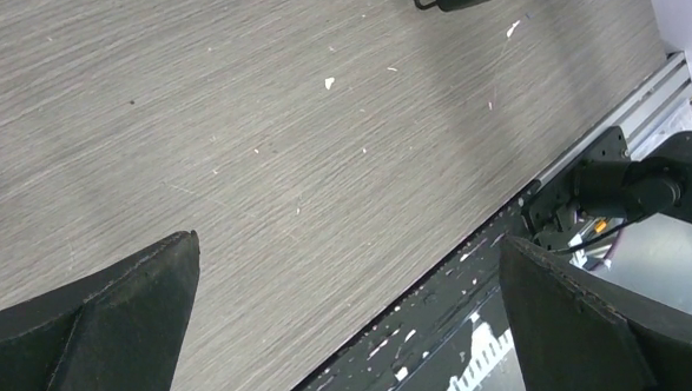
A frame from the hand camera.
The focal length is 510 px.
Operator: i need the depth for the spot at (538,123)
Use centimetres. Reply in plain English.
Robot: The depth is 54.3 cm.
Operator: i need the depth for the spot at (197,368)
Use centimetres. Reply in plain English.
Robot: The depth is 35.7 cm.
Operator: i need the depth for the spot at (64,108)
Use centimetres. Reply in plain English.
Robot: The depth is 30.8 cm.
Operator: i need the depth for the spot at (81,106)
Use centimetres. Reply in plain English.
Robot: The depth is 31.3 cm.
